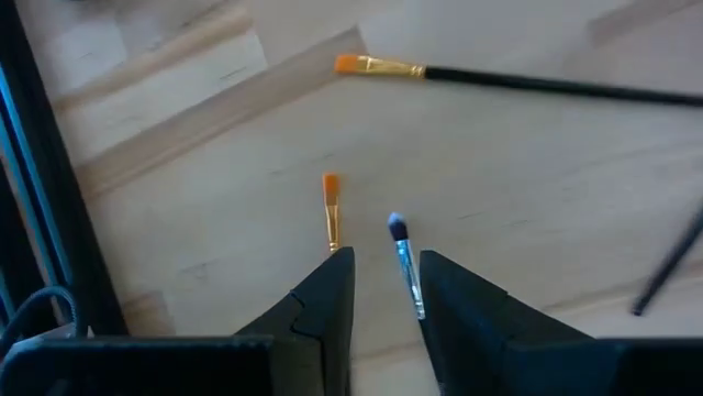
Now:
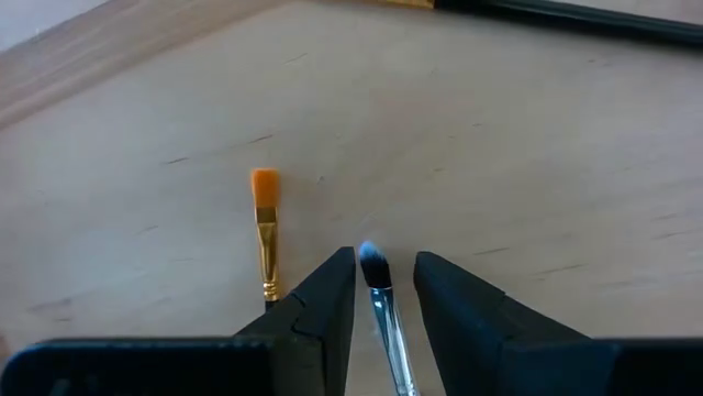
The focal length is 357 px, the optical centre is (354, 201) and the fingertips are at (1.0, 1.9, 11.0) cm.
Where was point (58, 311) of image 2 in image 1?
[197, 272]
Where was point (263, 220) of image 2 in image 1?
[329, 204]
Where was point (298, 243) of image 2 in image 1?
[352, 218]
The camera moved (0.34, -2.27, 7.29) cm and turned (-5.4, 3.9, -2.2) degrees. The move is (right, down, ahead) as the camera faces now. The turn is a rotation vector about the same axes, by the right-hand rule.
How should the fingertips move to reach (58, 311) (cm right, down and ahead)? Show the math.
In image 1: (197, 272)
Lens distortion: small
Without the rotation = (197, 272) rotated by (5.4, -3.9, 2.2) degrees = (167, 233)
Disparity in x = 167 − 58 = 109 px
Pixels from centre = 167 − 354 = -187 px
Depth = (focal length × move right − pixels from centre × move ahead) / disparity = (357 × 0.34 − (-187) × 7.29) / 109 = (121.38 − (-1363.23)) / 109 = 1484.61 / 109 = 13.6 cm
Right of the camera ≈ -11.4 cm
Down from the camera ≈ 4.3 cm
Offset = (right, down, depth) − fingertips = (-11.4, 4.3, 13.6) − (1.0, 1.9, 11.0) = (-12.4, 2.4, 2.6) cm
Between the fingers? no
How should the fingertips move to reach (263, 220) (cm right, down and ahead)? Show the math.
In image 1: (329, 204)
Lens distortion: small
Without the rotation = (329, 204) rotated by (5.4, -3.9, 2.2) degrees = (305, 169)
Disparity in y = 169 − 220 = -51 px
Pixels from centre = 169 − 201 = -32 px
Depth = (focal length × move down − pixels from centre × move ahead) / disparity = (357 × (-2.27) − (-32) × 7.29) / (-51) = (-810.39 − (-233.28)) / (-51) = -577.11 / (-51) = 11.3 cm
Right of the camera = (x − centre x) × depth / focal length = (263 − 354) × 11.3 / 357 = -2.9 cm
Down from the camera = (y − centre y) × depth / focal length = (220 − 201) × 11.3 / 357 = 0.6 cm
Offset = (right, down, depth) − fingertips = (-2.9, 0.6, 11.3) − (1.0, 1.9, 11.0) = (-3.9, -1.3, 0.3) cm
Between the fingers? maybe
